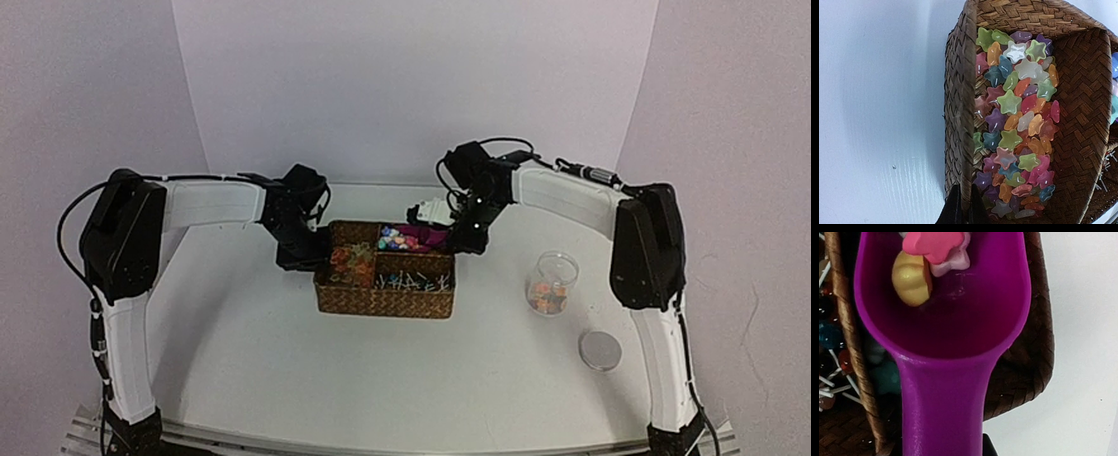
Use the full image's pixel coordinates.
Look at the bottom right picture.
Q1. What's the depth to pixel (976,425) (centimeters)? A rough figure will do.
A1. 7 centimeters

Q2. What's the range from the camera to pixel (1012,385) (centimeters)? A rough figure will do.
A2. 13 centimeters

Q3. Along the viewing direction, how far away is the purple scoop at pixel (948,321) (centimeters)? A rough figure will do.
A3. 9 centimeters

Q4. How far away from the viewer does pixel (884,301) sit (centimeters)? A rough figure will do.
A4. 8 centimeters

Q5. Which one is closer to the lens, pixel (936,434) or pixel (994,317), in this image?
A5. pixel (936,434)

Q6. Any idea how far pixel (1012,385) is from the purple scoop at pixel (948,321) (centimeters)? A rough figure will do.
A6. 6 centimeters

